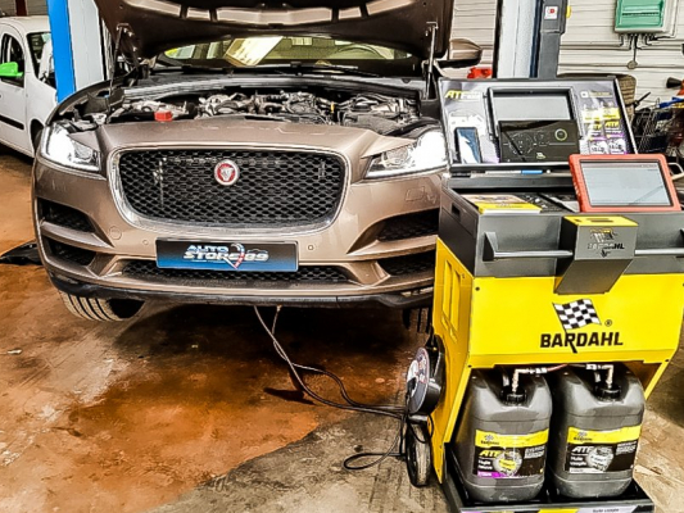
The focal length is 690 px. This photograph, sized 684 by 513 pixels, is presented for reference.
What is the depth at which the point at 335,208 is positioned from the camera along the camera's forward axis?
2.28 meters

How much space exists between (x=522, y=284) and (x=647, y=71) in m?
6.28

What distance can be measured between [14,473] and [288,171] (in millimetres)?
1290

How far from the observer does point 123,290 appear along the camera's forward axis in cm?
232

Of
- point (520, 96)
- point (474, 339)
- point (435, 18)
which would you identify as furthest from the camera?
point (435, 18)

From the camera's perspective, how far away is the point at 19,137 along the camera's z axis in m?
6.28

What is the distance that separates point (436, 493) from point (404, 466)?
0.16 metres

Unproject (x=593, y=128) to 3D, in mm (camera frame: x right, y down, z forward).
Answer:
(796, -405, 2218)

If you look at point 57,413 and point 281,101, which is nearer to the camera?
point 57,413

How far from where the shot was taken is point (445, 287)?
187 centimetres

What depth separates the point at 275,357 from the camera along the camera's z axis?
9.47ft

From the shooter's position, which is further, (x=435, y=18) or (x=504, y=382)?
(x=435, y=18)

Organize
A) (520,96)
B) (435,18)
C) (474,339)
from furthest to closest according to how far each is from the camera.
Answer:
1. (435,18)
2. (520,96)
3. (474,339)

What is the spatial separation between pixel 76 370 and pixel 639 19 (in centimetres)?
622

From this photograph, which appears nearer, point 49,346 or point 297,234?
point 297,234

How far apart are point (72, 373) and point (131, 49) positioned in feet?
4.94

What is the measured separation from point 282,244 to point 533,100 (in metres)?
0.91

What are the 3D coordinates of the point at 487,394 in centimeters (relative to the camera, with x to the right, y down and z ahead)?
(36, 34, 172)

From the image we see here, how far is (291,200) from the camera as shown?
2329 mm

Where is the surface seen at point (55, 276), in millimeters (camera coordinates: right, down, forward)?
(-1037, 72, 2462)

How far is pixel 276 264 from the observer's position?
2.26 metres

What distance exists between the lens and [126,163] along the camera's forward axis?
2329mm

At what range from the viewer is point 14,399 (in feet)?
8.35
